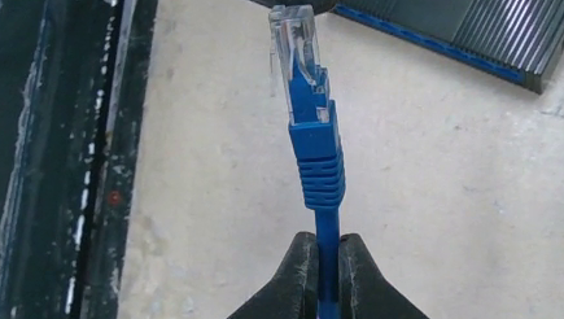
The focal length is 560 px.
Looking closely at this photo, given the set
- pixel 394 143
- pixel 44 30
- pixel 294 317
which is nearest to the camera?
pixel 294 317

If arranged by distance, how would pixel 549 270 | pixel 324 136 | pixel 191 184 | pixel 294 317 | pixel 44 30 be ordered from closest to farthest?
pixel 294 317 < pixel 324 136 < pixel 549 270 < pixel 191 184 < pixel 44 30

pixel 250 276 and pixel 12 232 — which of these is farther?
pixel 12 232

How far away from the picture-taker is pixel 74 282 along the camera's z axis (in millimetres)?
393

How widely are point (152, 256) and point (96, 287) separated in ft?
0.161

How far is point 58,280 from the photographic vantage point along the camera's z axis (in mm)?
397

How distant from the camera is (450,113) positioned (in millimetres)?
311

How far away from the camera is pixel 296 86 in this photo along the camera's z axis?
11.2 cm

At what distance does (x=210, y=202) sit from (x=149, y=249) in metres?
0.053

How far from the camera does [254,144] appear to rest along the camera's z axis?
1.180 ft

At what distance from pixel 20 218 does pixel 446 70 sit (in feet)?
1.024

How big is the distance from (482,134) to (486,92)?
24mm

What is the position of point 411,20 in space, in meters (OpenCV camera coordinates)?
(0.071, -0.076, 0.305)

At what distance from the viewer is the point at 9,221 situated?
421 mm

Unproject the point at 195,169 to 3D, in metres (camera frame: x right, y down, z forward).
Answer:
(-0.055, 0.007, 0.374)

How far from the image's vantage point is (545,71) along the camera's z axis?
0.270m

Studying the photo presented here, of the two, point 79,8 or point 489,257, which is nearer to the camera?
point 489,257

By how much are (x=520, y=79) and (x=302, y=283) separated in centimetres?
22.8

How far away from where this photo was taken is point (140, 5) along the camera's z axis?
1.380 ft

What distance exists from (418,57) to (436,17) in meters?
0.032

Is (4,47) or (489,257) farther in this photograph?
(4,47)

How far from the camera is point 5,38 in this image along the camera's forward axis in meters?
0.458

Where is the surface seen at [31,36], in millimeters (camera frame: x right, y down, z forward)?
(-187, -92, 448)
